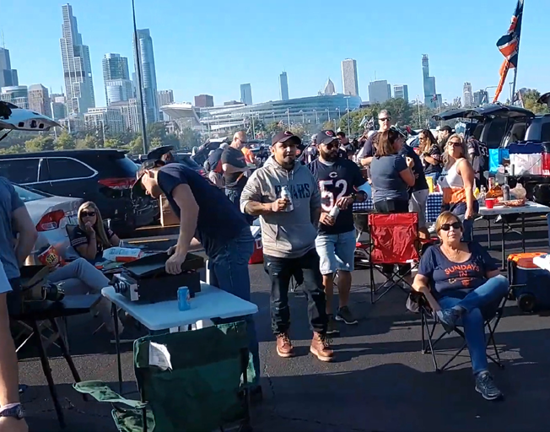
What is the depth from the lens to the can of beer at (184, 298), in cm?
365.2
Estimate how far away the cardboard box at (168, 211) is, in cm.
609.4
